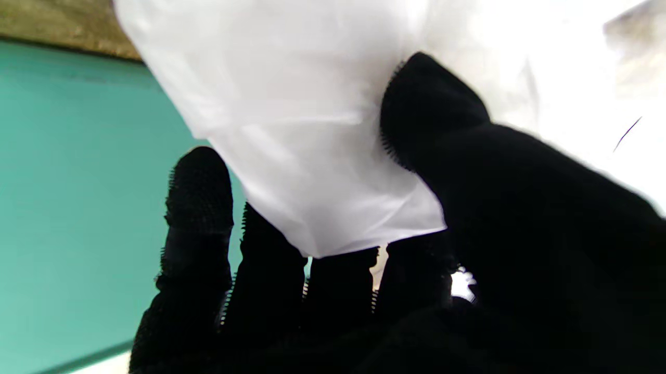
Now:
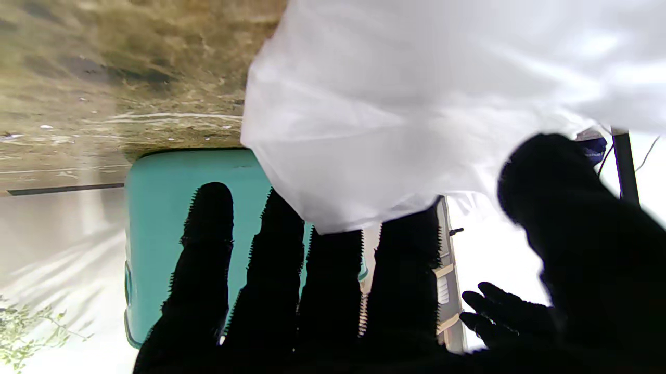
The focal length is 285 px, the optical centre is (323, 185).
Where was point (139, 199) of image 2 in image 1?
out of view
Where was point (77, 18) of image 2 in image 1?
out of view
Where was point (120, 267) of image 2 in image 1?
out of view
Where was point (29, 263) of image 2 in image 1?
out of view
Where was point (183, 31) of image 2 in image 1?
out of view
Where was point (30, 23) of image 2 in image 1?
out of view
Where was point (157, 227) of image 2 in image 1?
out of view
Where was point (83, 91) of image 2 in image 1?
out of view
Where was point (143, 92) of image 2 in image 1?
out of view
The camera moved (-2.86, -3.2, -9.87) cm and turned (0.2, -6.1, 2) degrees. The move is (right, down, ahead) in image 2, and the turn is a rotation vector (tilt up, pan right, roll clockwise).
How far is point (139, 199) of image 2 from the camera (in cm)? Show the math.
Same point in image 1: out of view, so can't triangulate
Depth by eye ~ 22.2 cm
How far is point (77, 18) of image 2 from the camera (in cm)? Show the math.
Same point in image 1: out of view, so can't triangulate
Depth by eye ~ 6.8 cm
